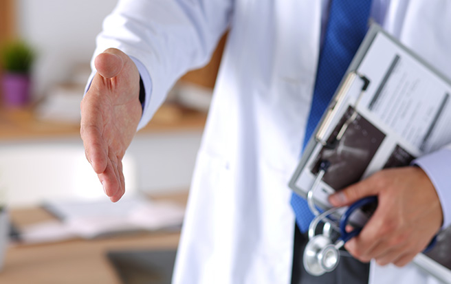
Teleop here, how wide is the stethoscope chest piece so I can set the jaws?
4.3 cm

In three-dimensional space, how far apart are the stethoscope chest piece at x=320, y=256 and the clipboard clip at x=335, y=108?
17.6 cm

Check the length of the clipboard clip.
9.7 cm

